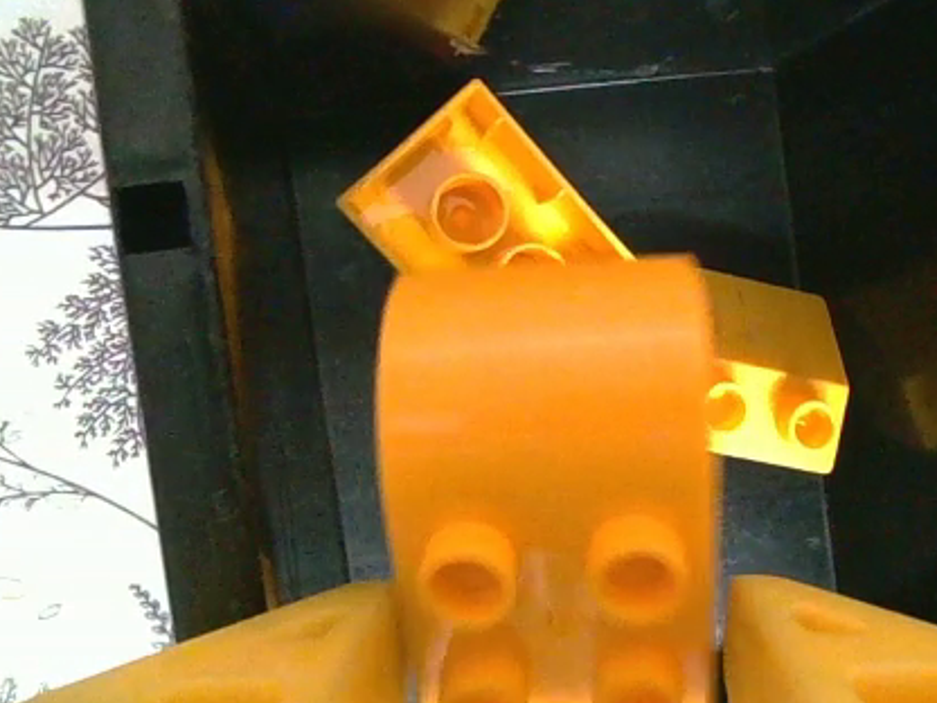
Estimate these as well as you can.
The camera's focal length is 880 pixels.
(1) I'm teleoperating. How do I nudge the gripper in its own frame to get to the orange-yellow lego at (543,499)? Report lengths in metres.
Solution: The fingertips will meet the orange-yellow lego at (543,499) after a gripper-frame move of 0.002 meters to the left, 0.021 meters up and 0.006 meters back.
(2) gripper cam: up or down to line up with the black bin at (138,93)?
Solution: The gripper, to aim squarely at the black bin at (138,93), must move in the image up.
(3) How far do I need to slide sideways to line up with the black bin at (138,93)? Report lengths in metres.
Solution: Taken left-right from the claw, the black bin at (138,93) is located 0.044 meters to the left.
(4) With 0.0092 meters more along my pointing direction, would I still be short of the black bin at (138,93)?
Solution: yep
